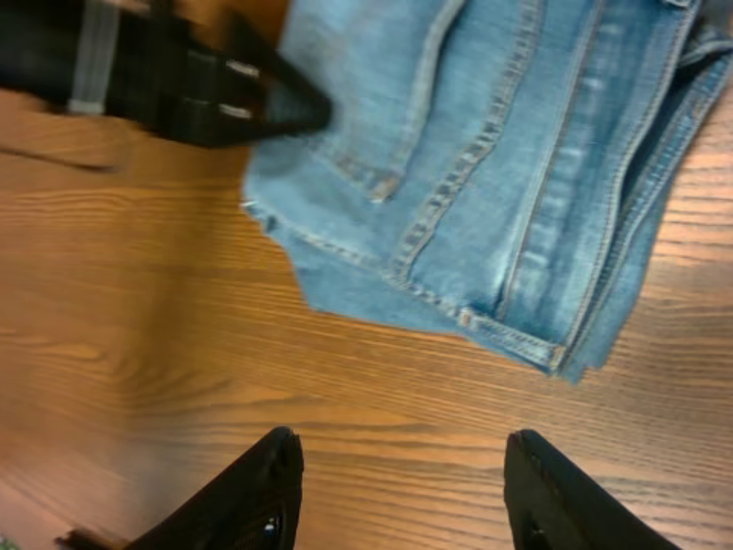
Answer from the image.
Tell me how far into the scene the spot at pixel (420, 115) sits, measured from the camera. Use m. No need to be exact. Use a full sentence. The depth of the spot at pixel (420, 115) is 0.29 m.
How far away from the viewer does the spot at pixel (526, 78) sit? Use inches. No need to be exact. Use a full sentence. The z-distance from the camera to the spot at pixel (526, 78) is 10 in.
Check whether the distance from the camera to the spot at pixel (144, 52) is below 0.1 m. No.
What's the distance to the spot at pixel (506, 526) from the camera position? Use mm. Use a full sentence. Looking through the camera, the spot at pixel (506, 526) is about 292 mm away.
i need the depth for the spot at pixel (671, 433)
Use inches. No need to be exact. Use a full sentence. The spot at pixel (671, 433) appears at a camera distance of 10 in.
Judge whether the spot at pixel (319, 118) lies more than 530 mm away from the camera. No.
